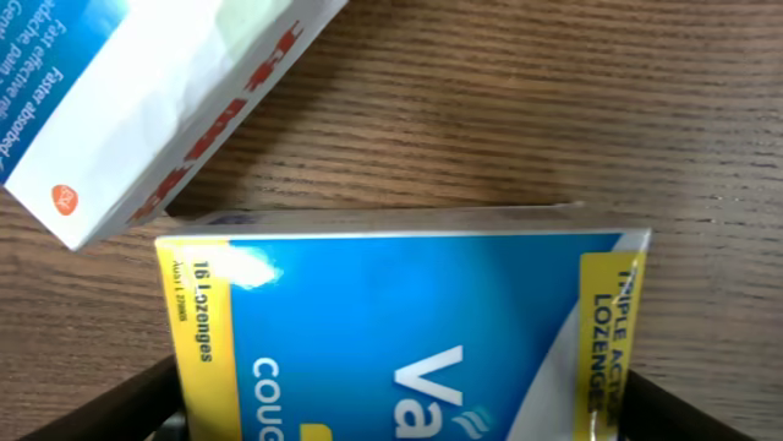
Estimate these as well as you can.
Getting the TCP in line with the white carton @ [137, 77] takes 36 mm to the left and 66 mm up.
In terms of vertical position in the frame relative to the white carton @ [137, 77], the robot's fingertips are further down.
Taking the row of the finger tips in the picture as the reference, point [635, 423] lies below it.
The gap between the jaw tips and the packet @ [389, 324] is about 36 mm.
